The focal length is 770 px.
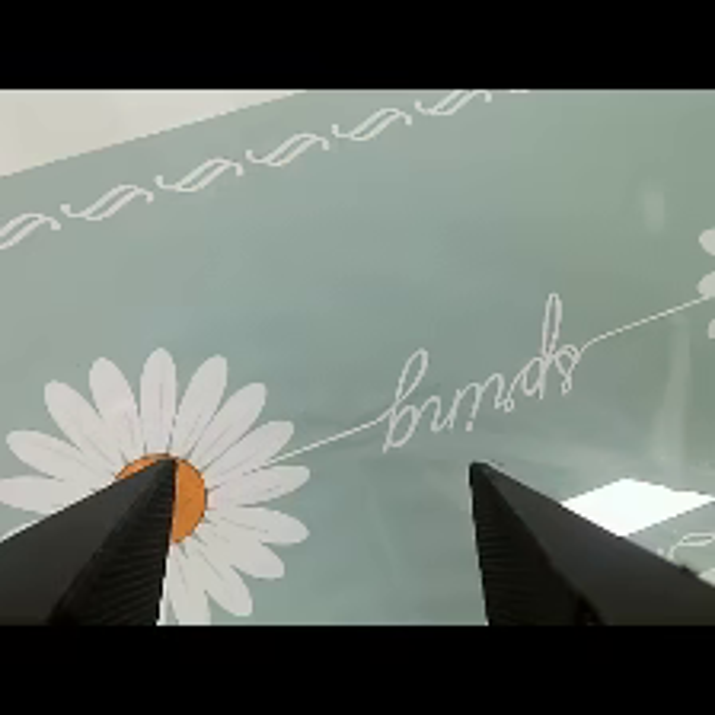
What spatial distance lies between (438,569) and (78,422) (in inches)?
6.55

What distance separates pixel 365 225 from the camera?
12.04 inches

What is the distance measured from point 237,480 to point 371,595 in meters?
0.081

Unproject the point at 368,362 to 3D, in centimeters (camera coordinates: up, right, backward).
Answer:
(0.3, 1.5, -31.5)

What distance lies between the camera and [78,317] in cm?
28.2

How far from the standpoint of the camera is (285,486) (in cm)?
31.4

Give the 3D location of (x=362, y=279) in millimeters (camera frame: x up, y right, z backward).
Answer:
(36, 12, -309)

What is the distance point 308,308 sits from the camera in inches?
12.00

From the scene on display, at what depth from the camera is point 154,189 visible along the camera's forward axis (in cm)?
28.2

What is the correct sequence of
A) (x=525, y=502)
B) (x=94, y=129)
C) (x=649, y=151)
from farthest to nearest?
(x=649, y=151), (x=94, y=129), (x=525, y=502)

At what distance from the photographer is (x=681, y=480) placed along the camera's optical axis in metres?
0.368

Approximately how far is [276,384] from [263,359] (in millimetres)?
12

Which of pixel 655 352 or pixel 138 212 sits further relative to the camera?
pixel 655 352

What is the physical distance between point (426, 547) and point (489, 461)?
4.7 centimetres

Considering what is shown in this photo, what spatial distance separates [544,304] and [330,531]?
5.28 inches

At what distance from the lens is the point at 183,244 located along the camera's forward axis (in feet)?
0.946

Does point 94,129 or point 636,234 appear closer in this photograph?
point 94,129

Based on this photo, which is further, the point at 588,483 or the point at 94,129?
the point at 588,483

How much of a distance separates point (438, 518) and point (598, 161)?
0.556 ft

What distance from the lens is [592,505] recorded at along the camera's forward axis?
0.357 meters

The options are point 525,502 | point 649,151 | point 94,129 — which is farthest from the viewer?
point 649,151

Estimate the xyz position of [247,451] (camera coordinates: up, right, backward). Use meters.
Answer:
(-0.033, -0.034, -0.307)

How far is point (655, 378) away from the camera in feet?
1.163
